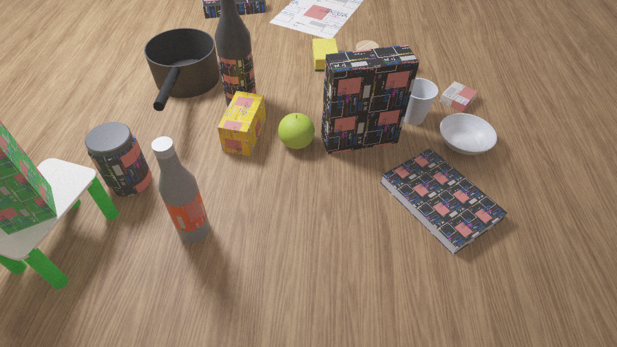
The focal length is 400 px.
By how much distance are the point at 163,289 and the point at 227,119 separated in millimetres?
362

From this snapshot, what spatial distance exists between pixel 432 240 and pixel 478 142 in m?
0.300

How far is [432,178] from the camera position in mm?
812

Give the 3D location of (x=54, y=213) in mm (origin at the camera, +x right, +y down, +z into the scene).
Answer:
(-397, 63, 622)

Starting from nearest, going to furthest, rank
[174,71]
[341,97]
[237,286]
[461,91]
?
[237,286]
[341,97]
[174,71]
[461,91]

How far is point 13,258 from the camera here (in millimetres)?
583

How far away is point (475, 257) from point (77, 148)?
2.817ft

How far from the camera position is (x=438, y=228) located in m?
0.736

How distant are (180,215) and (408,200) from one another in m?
0.426

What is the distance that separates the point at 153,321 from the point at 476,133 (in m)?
0.772

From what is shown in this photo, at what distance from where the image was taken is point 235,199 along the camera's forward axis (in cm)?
80.1

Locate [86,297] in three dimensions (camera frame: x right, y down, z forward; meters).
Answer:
(-0.372, 0.207, 0.666)

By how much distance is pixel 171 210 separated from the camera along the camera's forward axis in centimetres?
66.0

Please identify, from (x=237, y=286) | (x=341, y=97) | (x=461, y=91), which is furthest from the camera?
(x=461, y=91)

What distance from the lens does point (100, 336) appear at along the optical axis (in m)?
0.626

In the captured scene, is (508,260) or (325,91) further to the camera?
(325,91)

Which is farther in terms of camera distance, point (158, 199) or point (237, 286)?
point (158, 199)

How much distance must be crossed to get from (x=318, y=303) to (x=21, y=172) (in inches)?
18.95

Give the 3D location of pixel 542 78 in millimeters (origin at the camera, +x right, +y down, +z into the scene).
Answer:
(635, -259, 1080)

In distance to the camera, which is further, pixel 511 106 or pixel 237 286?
pixel 511 106

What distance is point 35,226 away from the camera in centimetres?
61.6

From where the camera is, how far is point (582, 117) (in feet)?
3.215

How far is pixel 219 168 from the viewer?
2.800 feet
